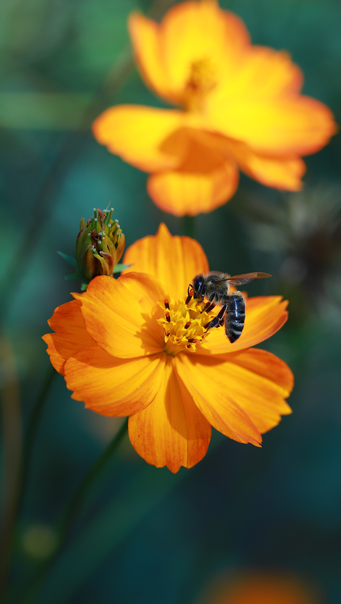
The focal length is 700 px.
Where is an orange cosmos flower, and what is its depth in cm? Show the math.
Position in the image: (169, 355)
Opposite edges: (74, 294), (276, 424)
Span in the image = √((276 - 74)² + (424 - 294)²) = 240 px
True span ≈ 4.0 cm
Distance from the camera = focal length × true span / span in the image = 700 × 4.0 / 240 = 11.7 cm
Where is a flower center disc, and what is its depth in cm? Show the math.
Position in the image: (185, 325)
Opposite edges: (170, 354), (197, 299)
Span in the image = √((197 - 170)² + (354 - 299)²) = 61 px
True span ≈ 1.1 cm
Distance from the camera = focal length × true span / span in the image = 700 × 1.1 / 61 = 12.6 cm
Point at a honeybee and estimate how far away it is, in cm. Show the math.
Position in the image: (223, 299)
Opposite edges: (209, 271), (240, 335)
Span in the image = √((240 - 209)² + (335 - 271)²) = 71 px
True span ≈ 1.3 cm
Distance from the camera = focal length × true span / span in the image = 700 × 1.3 / 71 = 12.8 cm
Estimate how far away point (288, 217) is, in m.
0.178
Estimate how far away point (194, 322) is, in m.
0.123
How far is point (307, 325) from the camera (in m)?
0.181
